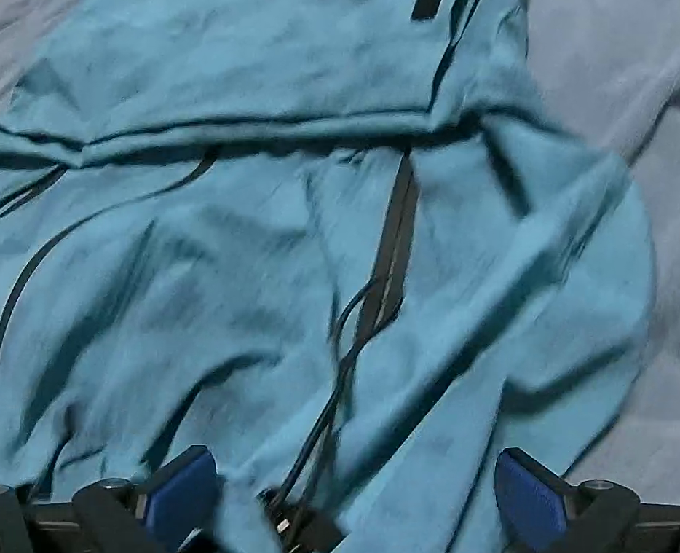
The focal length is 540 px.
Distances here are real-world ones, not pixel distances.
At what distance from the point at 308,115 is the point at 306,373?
214 mm

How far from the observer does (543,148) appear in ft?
0.909

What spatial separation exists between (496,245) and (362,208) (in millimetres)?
87

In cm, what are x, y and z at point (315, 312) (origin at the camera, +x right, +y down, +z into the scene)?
(-1.3, 1.8, 27.9)

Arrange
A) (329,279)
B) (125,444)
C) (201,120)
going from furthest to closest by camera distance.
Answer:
(201,120)
(329,279)
(125,444)

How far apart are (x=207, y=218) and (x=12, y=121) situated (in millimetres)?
414

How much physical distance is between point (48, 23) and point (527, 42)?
2.515 feet

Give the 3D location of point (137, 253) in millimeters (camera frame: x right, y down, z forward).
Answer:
(-99, -12, 253)

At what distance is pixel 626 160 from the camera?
32.5 centimetres

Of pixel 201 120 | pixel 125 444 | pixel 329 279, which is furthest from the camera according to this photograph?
pixel 201 120

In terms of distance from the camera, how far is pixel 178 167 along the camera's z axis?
438 mm

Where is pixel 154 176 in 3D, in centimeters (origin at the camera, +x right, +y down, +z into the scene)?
(-15.4, -8.5, 43.2)

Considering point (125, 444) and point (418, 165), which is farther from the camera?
point (418, 165)

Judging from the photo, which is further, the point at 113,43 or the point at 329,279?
the point at 113,43

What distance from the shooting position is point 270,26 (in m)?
0.502

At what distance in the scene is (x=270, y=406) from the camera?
0.813 feet

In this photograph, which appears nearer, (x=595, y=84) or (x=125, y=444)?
(x=125, y=444)

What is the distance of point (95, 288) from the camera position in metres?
0.239

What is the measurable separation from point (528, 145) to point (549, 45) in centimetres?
18.6

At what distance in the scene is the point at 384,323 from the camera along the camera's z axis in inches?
10.78

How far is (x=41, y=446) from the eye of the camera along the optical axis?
200 mm

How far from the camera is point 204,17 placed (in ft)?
1.806

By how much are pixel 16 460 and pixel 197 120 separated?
0.310 meters
